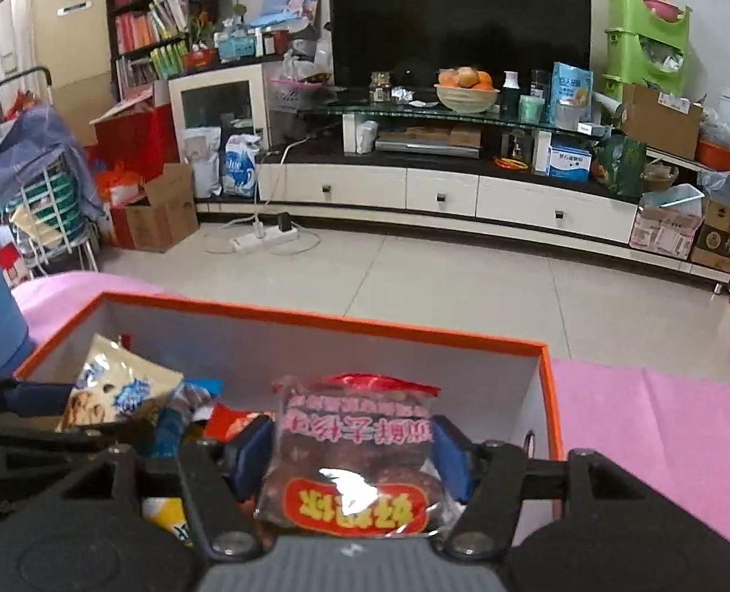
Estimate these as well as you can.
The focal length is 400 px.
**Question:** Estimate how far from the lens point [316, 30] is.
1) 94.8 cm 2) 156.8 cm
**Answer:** 2

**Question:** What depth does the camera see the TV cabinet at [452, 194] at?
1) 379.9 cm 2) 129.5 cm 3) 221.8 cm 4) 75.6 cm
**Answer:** 2

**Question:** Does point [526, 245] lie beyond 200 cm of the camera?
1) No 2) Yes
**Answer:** 1

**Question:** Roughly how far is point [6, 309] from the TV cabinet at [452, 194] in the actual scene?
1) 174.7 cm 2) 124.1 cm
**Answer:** 2

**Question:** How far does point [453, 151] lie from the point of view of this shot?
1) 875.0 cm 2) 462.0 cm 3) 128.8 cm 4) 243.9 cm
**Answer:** 3

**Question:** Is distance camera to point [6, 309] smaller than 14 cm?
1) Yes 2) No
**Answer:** 2

